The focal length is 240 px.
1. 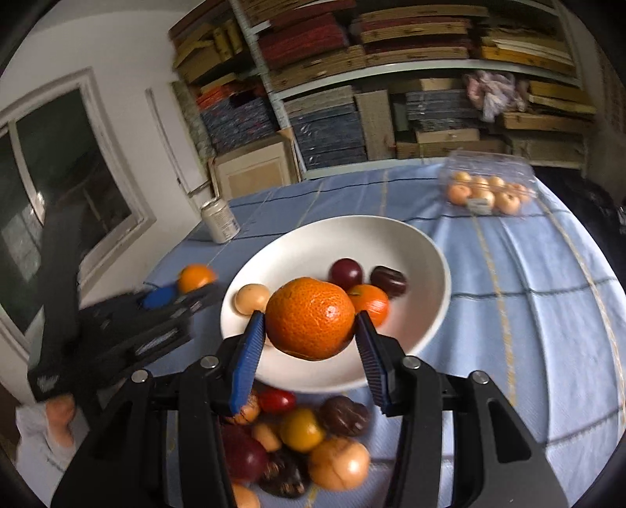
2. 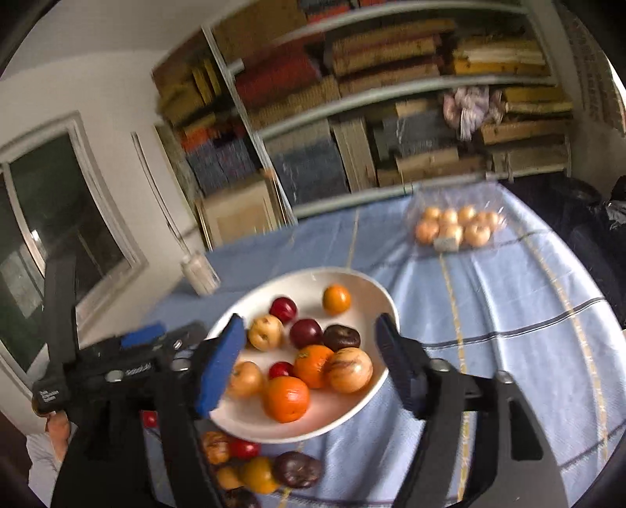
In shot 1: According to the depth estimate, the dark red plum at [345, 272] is 10.0 in from the camera.
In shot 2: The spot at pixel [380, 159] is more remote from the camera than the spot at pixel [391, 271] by 34.8 in.
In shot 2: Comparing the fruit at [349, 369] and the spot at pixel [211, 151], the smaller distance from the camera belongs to the fruit at [349, 369].
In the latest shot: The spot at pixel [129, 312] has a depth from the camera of 41.7 in.
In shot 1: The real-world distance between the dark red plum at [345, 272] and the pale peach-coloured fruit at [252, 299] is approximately 4.4 in.
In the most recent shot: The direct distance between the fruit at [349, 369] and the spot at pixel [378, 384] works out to 1.2 in.
